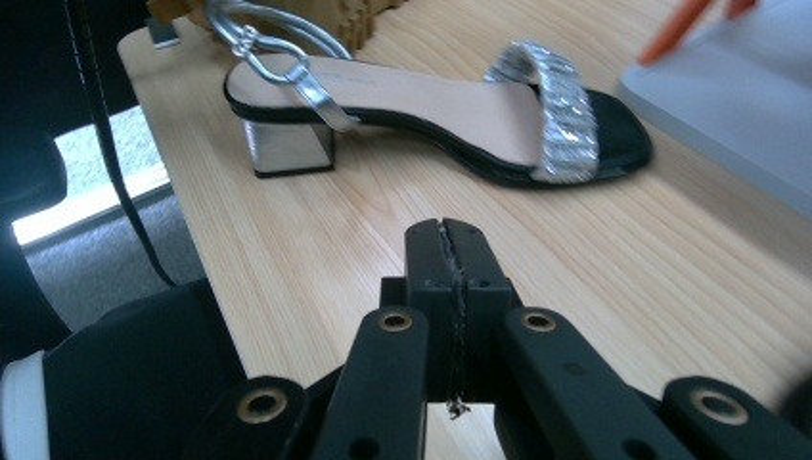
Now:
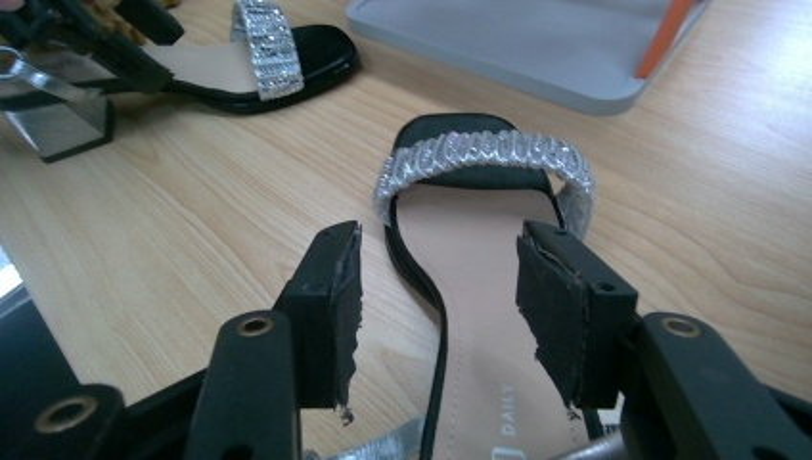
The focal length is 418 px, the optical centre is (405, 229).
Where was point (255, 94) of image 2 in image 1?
[526, 169]
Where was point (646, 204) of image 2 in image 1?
out of view
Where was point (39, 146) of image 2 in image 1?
[258, 158]
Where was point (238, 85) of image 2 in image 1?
[504, 148]
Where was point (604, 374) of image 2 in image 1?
on the gripper
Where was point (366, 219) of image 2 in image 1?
hidden
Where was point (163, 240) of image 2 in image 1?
hidden
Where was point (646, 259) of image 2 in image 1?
out of view
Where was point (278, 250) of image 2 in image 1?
hidden
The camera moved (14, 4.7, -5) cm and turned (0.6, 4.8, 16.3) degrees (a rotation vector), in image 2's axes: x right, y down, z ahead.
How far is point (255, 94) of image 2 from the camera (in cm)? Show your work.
Match in image 1: (526, 169)
Lens distortion: small
Without the rotation = (526, 169) rotated by (-0.6, -4.8, -16.3) degrees = (469, 148)
Parallax in x = 469 − 255 = 214 px
Pixels from centre = 469 − 405 = 64 px
Depth = (focal length × move right − pixels from centre × move ahead) ÷ parallax = (418 × 14 − 64 × (-5)) ÷ 214 = (5852 − (-320)) ÷ 214 = 6172 ÷ 214 = 28.8 cm
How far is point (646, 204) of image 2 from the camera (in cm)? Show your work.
Match in image 1: out of view, so can't triangulate
Estimated depth ≈ 21.1 cm
